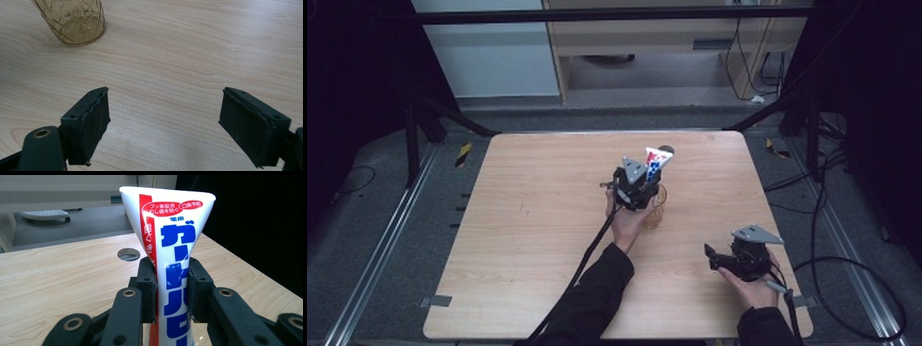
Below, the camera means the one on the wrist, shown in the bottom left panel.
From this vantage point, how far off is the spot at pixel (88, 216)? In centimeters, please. 185.8 centimeters
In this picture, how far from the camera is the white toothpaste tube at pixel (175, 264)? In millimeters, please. 88 millimeters
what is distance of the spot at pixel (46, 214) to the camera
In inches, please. 60.1 inches
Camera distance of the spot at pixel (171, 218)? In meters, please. 0.087 meters
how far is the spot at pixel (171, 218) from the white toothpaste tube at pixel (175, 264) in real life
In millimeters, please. 26 millimeters
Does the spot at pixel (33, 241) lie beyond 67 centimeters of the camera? yes
